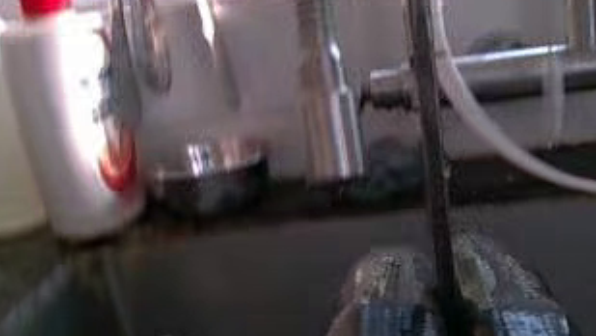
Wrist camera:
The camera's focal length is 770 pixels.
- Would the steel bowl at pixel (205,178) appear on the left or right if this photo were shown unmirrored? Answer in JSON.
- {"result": "left"}
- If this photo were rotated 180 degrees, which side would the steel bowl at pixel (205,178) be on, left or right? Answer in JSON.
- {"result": "right"}
